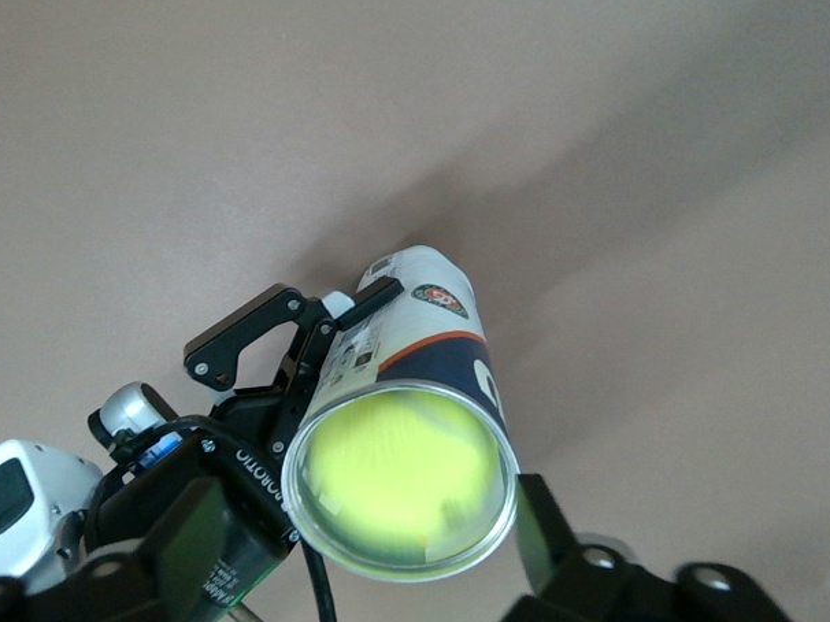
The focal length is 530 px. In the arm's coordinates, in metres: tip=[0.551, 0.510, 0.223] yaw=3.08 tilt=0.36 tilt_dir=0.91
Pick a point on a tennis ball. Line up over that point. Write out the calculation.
Tennis ball: at (403, 477)
Where the gripper would land: (387, 436)
Offset right in the image ≈ 0.006 m
Offset up in the image ≈ -0.016 m
Image right, in the arm's axes = (cos(yaw), sin(yaw)) = (cos(3.08), sin(3.08)) = (-0.998, 0.062)
Image up, in the arm's axes = (-sin(yaw), cos(yaw)) = (-0.062, -0.998)
Move = offset right × image right + offset up × image up = 0.006 × (-0.998, 0.062) + (-0.016) × (-0.062, -0.998) = (-0.005, 0.016) m
Target = tip + move = (0.551, 0.510) + (-0.005, 0.016) = (0.546, 0.526) m
Length of the move = √((-0.005)² + 0.016²) = 0.017 m
Already lined up (within 0.02 m)? 0.017 < 0.02, so yes
